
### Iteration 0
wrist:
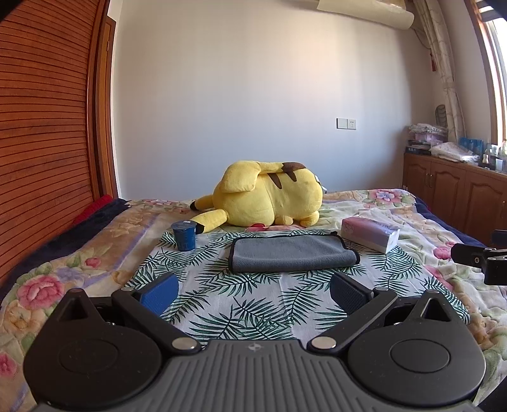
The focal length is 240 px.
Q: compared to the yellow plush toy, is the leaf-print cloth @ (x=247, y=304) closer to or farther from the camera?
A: closer
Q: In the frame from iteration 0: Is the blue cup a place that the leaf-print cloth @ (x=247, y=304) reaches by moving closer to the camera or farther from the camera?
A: farther

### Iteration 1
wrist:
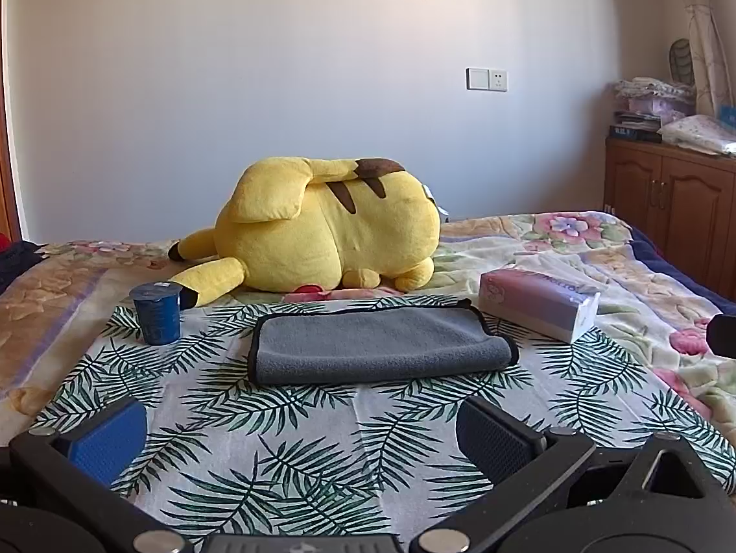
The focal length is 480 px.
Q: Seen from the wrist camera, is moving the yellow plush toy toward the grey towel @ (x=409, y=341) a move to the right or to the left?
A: right
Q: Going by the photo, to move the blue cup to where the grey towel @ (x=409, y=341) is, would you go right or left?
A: right
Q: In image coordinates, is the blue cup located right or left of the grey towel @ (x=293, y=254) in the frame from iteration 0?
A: left
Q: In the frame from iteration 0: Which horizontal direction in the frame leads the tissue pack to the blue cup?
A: left
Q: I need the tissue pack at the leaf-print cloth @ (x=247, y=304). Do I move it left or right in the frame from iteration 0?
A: left
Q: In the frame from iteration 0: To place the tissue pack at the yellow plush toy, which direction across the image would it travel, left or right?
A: left
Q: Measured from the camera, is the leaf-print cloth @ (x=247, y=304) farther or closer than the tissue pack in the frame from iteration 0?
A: closer
